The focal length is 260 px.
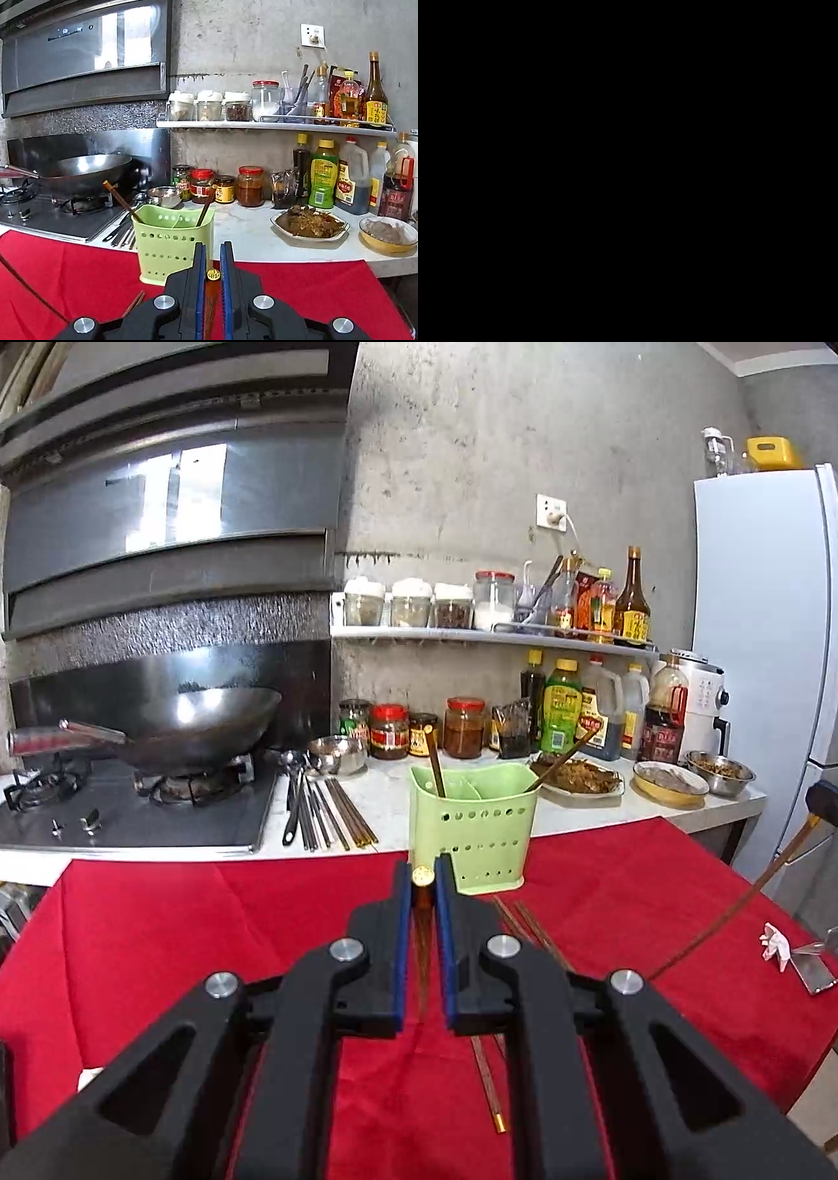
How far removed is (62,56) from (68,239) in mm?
756

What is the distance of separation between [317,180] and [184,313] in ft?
2.870

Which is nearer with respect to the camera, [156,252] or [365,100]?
[156,252]

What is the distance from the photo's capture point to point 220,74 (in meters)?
0.888

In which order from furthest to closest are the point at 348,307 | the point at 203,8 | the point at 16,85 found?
1. the point at 16,85
2. the point at 203,8
3. the point at 348,307

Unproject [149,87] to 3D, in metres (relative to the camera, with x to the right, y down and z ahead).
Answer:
(-0.217, -0.302, 0.898)

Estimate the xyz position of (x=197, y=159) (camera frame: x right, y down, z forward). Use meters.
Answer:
(-0.042, -0.038, 0.968)

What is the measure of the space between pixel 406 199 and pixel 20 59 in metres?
1.667

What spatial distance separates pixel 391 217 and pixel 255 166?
51.6 cm

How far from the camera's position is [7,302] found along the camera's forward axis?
0.337 metres

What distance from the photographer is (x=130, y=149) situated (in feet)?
3.247

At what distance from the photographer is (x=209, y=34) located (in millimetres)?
859

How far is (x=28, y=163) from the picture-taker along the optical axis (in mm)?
1091

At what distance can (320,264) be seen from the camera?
505 millimetres

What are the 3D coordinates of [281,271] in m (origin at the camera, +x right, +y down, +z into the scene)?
(0.151, 0.209, 0.494)

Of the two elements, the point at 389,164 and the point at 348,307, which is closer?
the point at 348,307

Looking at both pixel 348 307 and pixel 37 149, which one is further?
pixel 37 149

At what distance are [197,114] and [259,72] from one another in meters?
0.272

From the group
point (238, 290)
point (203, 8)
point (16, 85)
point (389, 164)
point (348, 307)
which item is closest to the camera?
point (238, 290)

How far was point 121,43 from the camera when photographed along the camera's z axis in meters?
0.848

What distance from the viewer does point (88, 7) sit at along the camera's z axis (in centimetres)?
80.6

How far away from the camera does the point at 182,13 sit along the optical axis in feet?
2.792

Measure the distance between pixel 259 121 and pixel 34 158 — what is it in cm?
107.5
